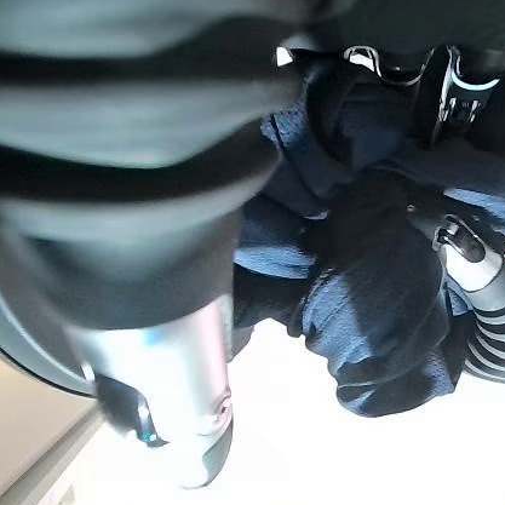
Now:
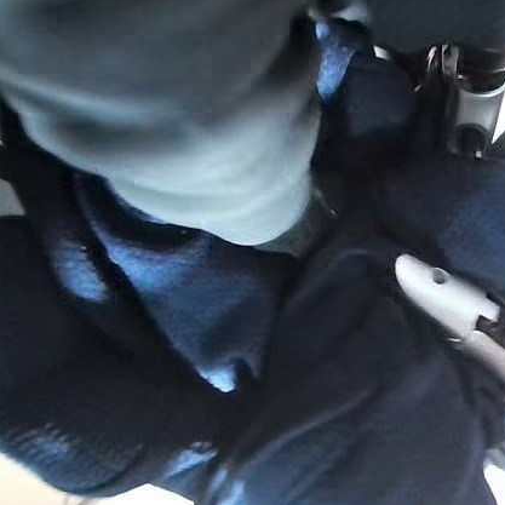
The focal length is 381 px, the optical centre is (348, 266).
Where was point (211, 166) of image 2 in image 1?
moved
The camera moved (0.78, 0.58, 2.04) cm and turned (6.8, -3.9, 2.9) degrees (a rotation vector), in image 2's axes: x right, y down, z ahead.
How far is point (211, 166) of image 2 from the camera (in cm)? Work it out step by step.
Same point in image 1: it moved, so can't triangulate
Depth ≈ 7.1 cm
